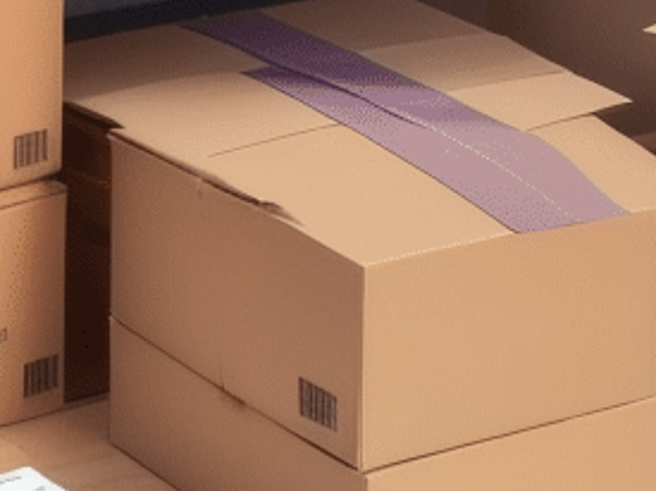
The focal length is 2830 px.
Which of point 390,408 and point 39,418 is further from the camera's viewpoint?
point 39,418

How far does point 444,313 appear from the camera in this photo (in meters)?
2.35

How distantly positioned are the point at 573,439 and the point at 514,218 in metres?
0.21

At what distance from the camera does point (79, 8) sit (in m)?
5.17

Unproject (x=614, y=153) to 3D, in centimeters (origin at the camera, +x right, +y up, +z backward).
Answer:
(26, 8, -256)

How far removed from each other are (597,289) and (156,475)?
491mm

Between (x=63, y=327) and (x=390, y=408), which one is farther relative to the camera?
(x=63, y=327)

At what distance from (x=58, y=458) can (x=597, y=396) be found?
1.80 ft

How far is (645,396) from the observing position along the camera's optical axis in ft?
8.21

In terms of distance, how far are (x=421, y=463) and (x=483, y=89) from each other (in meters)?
0.47

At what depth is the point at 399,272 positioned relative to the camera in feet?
7.58

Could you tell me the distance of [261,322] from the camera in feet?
8.02

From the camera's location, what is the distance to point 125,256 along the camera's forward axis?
2.65m

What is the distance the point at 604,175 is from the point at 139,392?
494mm

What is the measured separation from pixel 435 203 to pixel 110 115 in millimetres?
398

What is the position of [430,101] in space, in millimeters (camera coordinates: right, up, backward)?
(96, 135, -2659)

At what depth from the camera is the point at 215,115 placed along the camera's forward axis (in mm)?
2632

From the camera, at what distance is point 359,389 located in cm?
232

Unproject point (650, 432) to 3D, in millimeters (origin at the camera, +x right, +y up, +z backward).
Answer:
(285, -166, -2504)

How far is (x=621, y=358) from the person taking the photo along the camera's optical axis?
2.48m
